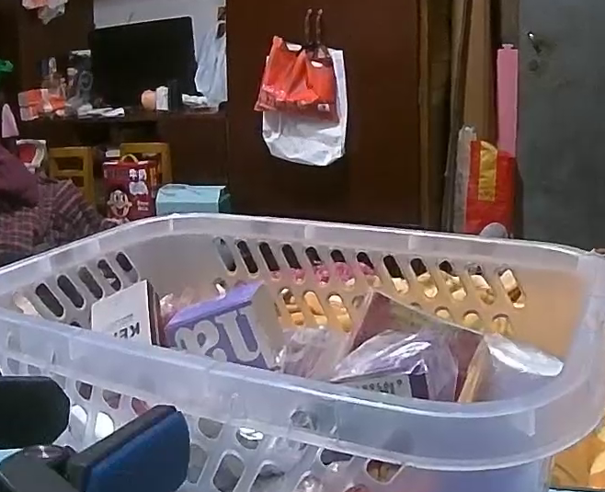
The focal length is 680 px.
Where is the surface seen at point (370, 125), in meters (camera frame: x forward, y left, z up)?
(2.447, -0.242, 0.435)

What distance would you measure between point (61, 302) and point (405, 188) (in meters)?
2.17

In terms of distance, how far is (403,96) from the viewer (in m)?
2.38

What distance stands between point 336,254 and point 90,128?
288.2 cm

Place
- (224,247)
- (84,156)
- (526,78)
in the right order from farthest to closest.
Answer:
1. (84,156)
2. (526,78)
3. (224,247)

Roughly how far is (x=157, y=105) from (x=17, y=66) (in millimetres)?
809

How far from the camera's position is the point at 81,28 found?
3.27 meters

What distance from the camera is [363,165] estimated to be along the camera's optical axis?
8.190ft

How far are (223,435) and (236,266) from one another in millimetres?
198

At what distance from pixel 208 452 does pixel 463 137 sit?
2.42 m

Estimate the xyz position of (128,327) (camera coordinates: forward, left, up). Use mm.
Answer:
(340, 89, -41)

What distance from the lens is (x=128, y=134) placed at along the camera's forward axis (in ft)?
9.70

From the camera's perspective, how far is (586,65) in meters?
2.39

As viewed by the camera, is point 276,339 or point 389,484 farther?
point 276,339

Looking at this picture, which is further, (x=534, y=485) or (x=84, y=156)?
(x=84, y=156)

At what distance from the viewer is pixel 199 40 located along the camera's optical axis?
3.05 metres

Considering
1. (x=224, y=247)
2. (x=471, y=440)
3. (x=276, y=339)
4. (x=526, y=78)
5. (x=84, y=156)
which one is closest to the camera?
(x=471, y=440)

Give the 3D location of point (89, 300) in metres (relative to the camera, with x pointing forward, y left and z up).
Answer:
(0.377, 0.122, -0.030)

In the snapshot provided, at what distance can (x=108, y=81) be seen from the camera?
3.14 metres

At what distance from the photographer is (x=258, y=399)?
204 millimetres

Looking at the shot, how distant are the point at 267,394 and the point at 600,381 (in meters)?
0.10

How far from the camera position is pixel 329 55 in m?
2.41

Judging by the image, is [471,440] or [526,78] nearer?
[471,440]
